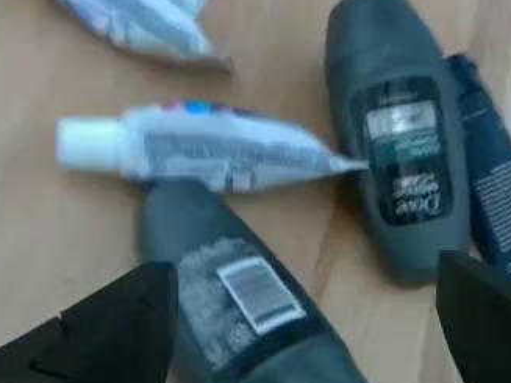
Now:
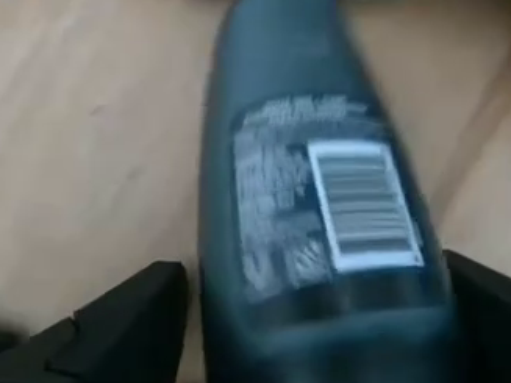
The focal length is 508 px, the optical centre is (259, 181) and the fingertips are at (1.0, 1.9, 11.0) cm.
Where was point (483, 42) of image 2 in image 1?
[315, 218]
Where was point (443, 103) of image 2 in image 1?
[299, 256]
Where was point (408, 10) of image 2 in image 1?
[271, 202]
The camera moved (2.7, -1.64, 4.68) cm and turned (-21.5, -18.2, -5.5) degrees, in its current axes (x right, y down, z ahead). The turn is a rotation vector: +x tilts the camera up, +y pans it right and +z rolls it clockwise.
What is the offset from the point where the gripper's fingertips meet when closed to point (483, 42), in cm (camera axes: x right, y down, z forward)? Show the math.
Same point in image 1: (315, 218)
Lens distortion: small
Corrected for the turn = (315, 218) rotated by (21.5, 18.2, 5.5) degrees = (505, 30)
Shift in x = 505 − 483 = 22 px
Pixels from centre = 505 − 259 = 246 px
Depth = (focal length × move right − pixels from centre × move ahead) / shift = (508 × 2.7 − 246 × 4.68) / 22 = (1371.6 − 1151.28) / 22 = 220.32 / 22 = 10.0 cm
Right of the camera = (x − centre x) × depth / focal length = (483 − 259) × 10.0 / 508 = 4.4 cm
Down from the camera = (y − centre y) × depth / focal length = (42 − 181) × 10.0 / 508 = -2.7 cm
From the fingertips = (right, down, depth) − fingertips = (4.4, -2.7, 10.0) − (1.0, 1.9, 11.0) = (3.4, -4.6, -1.0) cm
Would closing now pinch that exact spot? no
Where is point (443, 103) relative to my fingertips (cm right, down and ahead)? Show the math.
Same point in image 1: (299, 256)
Lens distortion: small
Corrected for the turn = (299, 256) rotated by (21.5, 18.2, 5.5) degrees = (477, 72)
Shift in x = 477 − 443 = 34 px
Pixels from centre = 477 − 259 = 218 px
Depth = (focal length × move right − pixels from centre × move ahead) / shift = (508 × 2.7 − 218 × 4.68) / 34 = (1371.6 − 1020.24) / 34 = 351.36 / 34 = 10.3 cm
Right of the camera = (x − centre x) × depth / focal length = (443 − 259) × 10.3 / 508 = 3.7 cm
Down from the camera = (y − centre y) × depth / focal length = (103 − 181) × 10.3 / 508 = -1.6 cm
From the fingertips = (right, down, depth) − fingertips = (3.7, -1.6, 10.3) − (1.0, 1.9, 11.0) = (2.7, -3.5, -0.7) cm
Would closing now pinch that exact spot? no
